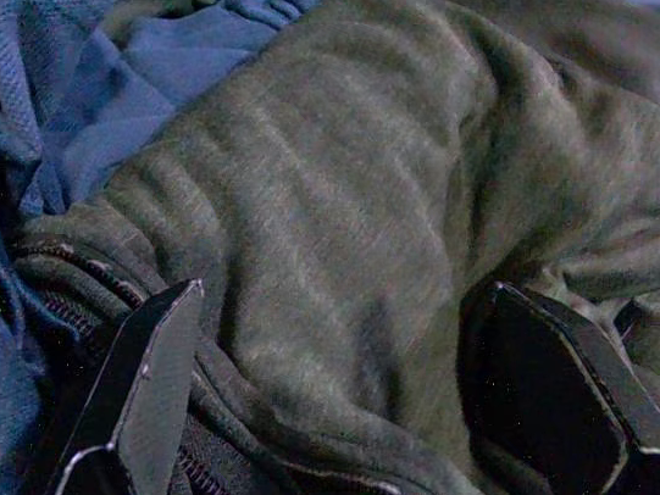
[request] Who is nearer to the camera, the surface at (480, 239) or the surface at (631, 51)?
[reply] the surface at (480, 239)
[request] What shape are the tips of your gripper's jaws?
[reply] Angular and tapered
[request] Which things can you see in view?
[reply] I can see a grey-brown garment, some blue fabric and the two dark jaws of my gripper.
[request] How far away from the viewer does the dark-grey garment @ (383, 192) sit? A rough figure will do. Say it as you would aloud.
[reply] fifteen centimetres
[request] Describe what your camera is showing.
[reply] My open gripper is reaching toward a crumpled grey-brown garment with stitched edges, with blue fabric lying beside it.
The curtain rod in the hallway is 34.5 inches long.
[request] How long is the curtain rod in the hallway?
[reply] The curtain rod in the hallway is 34.5 inches long.
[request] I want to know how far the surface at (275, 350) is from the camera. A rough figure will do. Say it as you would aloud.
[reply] twelve centimetres
